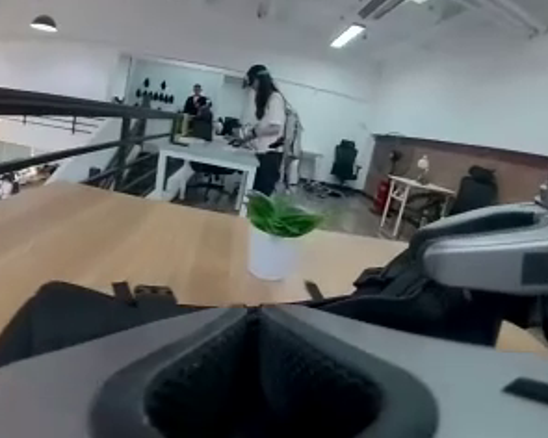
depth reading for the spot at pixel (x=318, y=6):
4.05 meters
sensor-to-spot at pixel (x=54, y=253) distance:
0.41 meters
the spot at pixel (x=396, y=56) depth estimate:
4.64 meters
